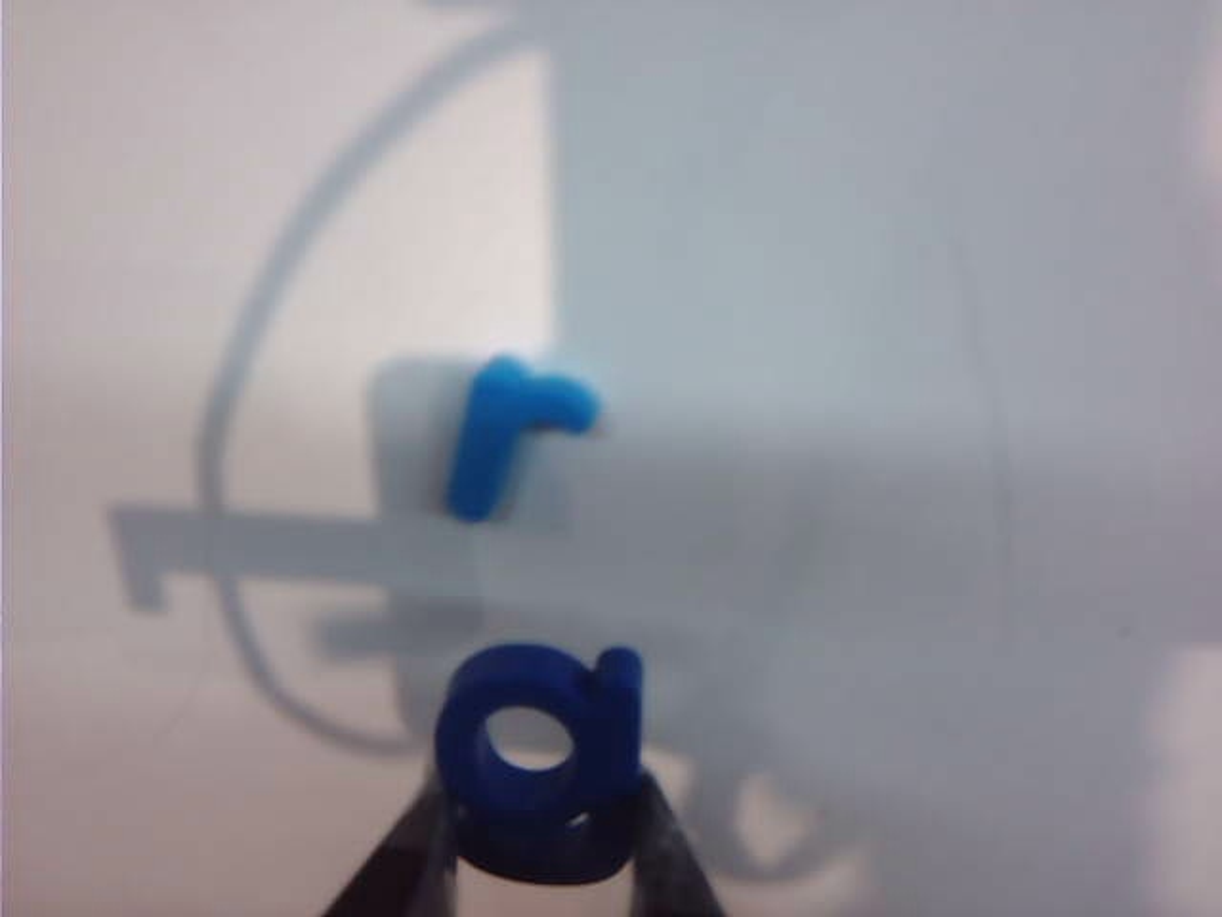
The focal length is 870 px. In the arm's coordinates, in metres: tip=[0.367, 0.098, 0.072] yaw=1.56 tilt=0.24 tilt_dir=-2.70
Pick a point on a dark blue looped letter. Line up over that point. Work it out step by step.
Dark blue looped letter: pixel (535, 736)
Where the gripper would land: (552, 755)
Error right in the image ~ -0.010 m
Error up in the image ~ -0.022 m (measured parallel to the ground, though from here the point appears above the landing spot)
Image right, in the arm's axes = (cos(yaw), sin(yaw)) = (cos(1.56), sin(1.56)) = (0.011, 1.000)
Image up, in the arm's axes = (-sin(yaw), cos(yaw)) = (-1.000, 0.011)
Move = error right * image right + error up * image up = -0.010 * (0.011, 1.000) + (-0.022) * (-1.000, 0.011) = (0.022, -0.010) m
Target = tip + move = (0.367, 0.098) + (0.022, -0.010) = (0.389, 0.088) m
Distance to move = sqrt(0.022**2 + (-0.010)**2) = 0.024 m
Already lined up (within 0.02 m)? 0.024 >= 0.02, so no
